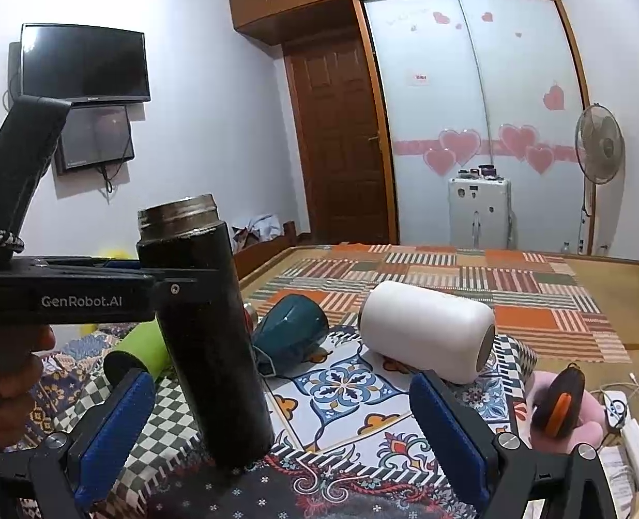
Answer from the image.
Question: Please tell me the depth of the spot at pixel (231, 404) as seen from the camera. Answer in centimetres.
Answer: 20.1 centimetres

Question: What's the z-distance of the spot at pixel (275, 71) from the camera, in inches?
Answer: 108.3 inches

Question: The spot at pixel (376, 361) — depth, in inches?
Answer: 13.8 inches

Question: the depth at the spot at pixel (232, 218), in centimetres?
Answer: 218.1 centimetres

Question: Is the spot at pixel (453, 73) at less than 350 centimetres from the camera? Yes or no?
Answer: yes

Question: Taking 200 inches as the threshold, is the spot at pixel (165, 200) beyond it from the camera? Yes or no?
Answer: no

